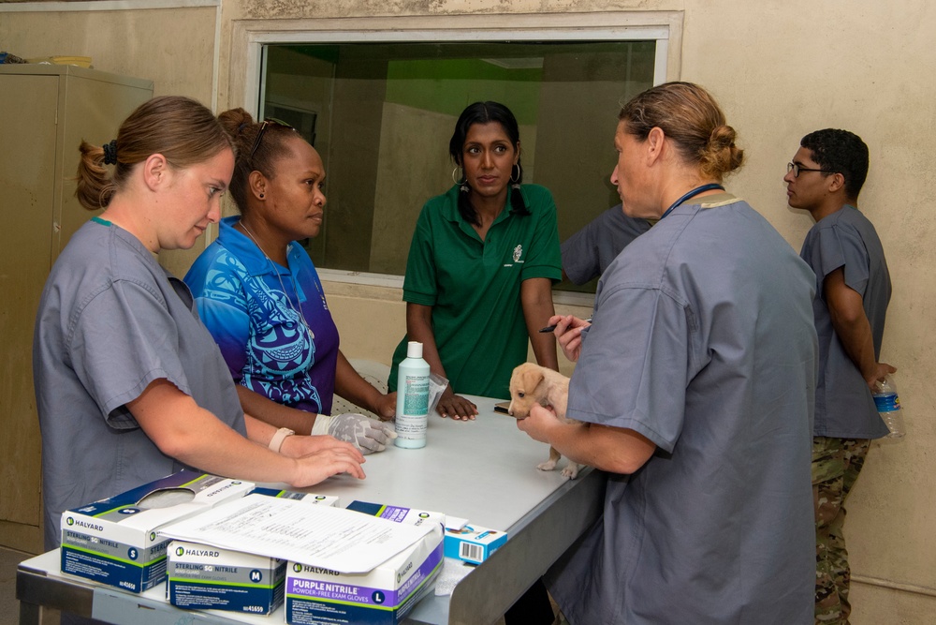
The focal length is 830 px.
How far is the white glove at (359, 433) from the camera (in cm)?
194.7
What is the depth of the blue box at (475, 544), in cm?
133.4
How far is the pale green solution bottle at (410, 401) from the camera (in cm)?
201.8
